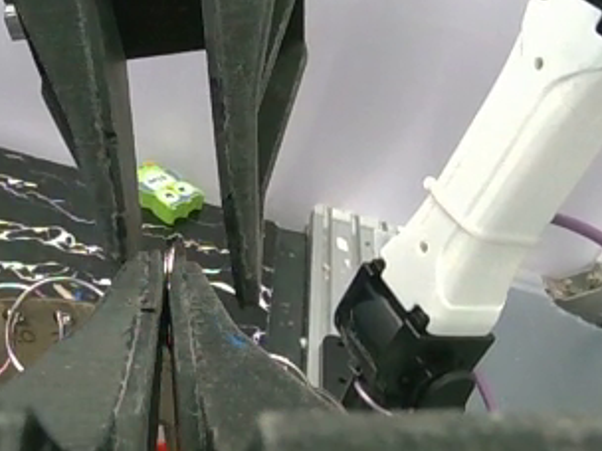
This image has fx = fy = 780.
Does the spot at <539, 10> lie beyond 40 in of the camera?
no
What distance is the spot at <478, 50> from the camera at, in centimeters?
71.2 cm
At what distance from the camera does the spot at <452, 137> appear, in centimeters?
76.3 cm
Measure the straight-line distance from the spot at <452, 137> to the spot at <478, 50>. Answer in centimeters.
8.9 cm
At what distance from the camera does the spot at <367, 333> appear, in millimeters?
499 mm
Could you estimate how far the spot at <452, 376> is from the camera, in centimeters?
47.9 cm
